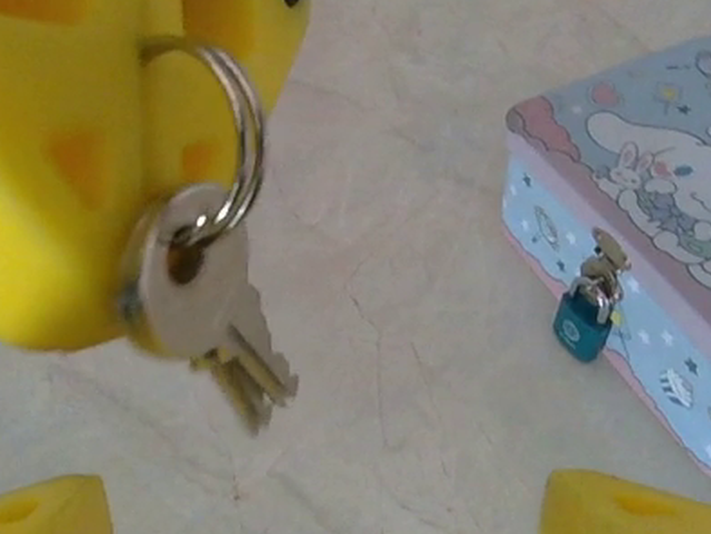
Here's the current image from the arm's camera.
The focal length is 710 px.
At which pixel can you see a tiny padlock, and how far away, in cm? <579, 317>, 31.9 cm
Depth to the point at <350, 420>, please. Roughly 32.3 cm.
